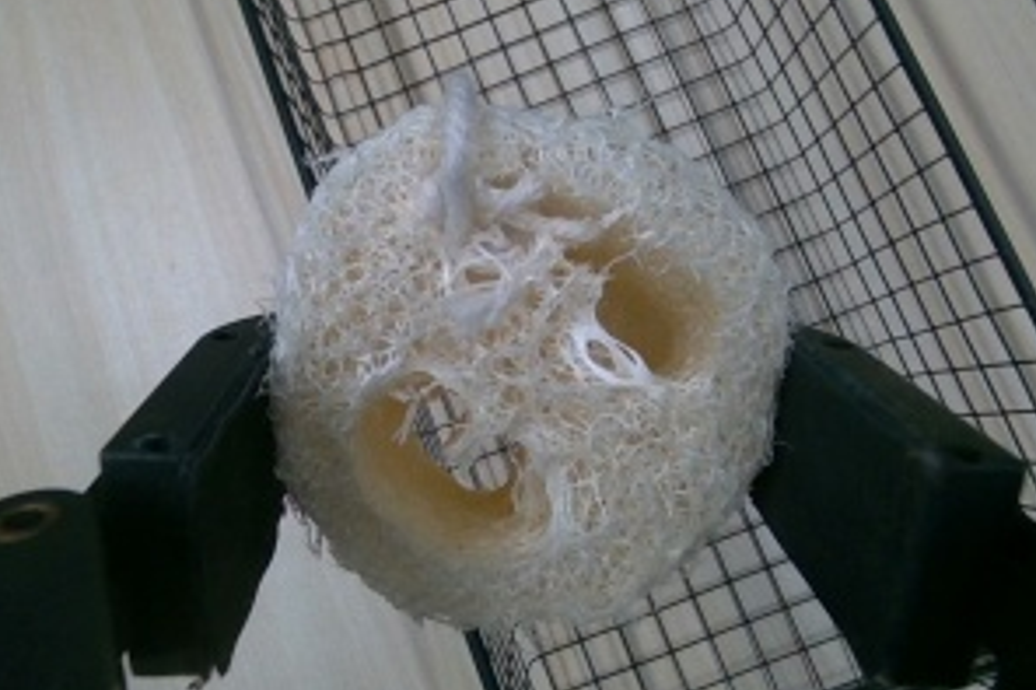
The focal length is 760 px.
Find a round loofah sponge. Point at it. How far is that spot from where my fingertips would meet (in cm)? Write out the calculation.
Where the fingertips would meet: at (503, 352), depth: about 11.2 cm
Round loofah sponge: at (533, 309), depth: about 7.5 cm
Forward = object depth - fingertip depth = 7.5 - 11.2 = -3.7 cm
Right of the fingertips: about 0.0 cm
Down from the fingertips: about -0.6 cm
Straight-line distance = sqrt(forward^2 + right^2 + down^2) = sqrt((-3.7)^2 + 0.0^2 + (-0.6)^2) = 3.7 cm
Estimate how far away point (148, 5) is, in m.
0.289
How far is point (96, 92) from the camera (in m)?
0.285
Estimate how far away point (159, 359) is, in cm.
26.8
